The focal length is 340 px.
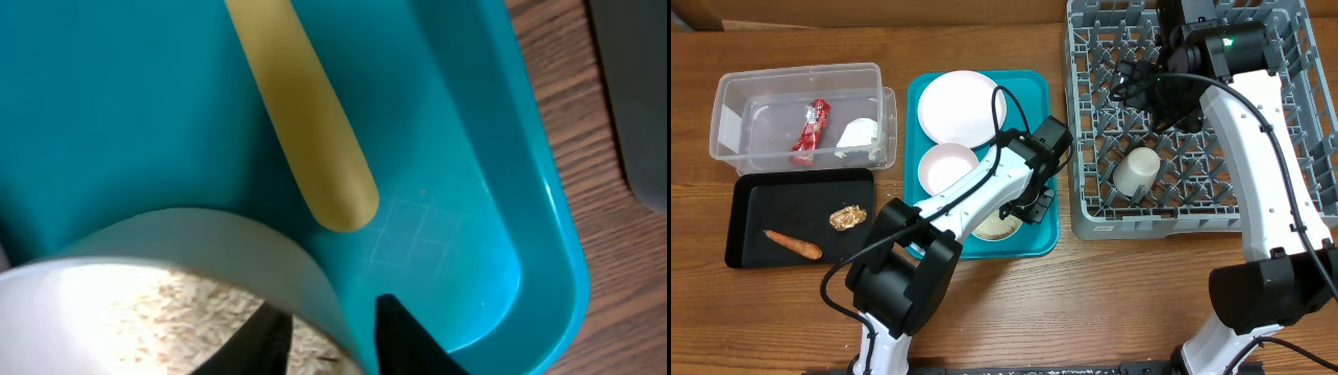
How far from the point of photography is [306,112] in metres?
0.09

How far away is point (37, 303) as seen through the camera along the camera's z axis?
10.0 cm

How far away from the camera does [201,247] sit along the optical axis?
0.09m

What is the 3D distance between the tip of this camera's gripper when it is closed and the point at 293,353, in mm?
29

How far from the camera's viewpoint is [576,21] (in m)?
0.09

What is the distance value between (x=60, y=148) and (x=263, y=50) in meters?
0.08

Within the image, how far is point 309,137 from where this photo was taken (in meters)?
0.10

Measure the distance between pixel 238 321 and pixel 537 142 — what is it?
0.11 meters

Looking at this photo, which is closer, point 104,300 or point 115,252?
point 115,252

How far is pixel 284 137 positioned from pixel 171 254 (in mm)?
42

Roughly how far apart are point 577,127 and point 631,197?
0.04m

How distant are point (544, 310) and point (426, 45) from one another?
10.5cm

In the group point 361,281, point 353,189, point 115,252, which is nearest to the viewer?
point 115,252

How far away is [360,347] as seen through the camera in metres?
0.14

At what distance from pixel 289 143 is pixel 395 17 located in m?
0.04

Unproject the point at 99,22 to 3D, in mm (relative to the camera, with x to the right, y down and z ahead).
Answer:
(-64, -45, 91)

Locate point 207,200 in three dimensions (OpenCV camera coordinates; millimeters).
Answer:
(-42, 4, 112)

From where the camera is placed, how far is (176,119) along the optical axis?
10.2 cm

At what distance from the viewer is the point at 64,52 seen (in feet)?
0.31

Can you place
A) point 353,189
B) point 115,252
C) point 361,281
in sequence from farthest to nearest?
point 361,281 → point 353,189 → point 115,252

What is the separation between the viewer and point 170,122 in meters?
0.10

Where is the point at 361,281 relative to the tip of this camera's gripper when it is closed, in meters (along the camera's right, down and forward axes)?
(0.011, 0.001, 0.031)

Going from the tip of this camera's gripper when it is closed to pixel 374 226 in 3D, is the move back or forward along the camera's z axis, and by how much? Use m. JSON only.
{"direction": "forward", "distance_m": 0.021}

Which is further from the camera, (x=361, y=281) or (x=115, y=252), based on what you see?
(x=361, y=281)

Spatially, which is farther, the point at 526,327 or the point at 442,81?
the point at 526,327

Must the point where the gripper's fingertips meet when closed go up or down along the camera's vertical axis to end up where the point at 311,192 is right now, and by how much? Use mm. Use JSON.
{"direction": "up", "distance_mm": 33}

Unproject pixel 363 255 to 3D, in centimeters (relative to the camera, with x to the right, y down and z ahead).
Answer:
(1.0, 2.4, 12.2)
